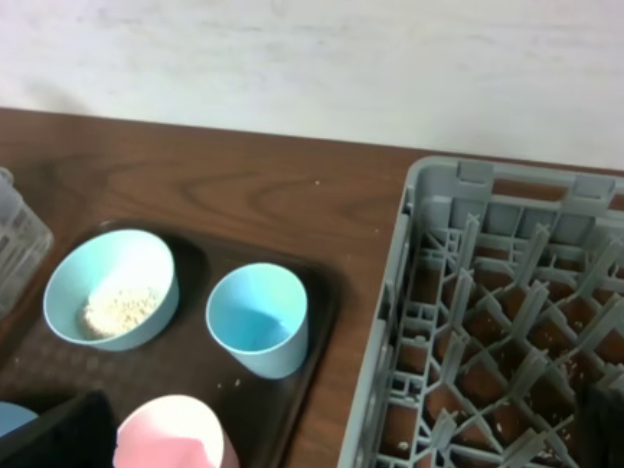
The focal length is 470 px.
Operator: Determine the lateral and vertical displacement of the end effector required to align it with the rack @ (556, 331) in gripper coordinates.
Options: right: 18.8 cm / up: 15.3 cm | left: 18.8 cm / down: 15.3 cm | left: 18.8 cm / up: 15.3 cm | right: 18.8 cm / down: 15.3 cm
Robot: right: 18.8 cm / down: 15.3 cm
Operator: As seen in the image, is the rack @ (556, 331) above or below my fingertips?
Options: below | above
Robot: above
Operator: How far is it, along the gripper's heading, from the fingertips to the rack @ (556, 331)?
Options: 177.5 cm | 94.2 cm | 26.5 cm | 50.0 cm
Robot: 26.5 cm
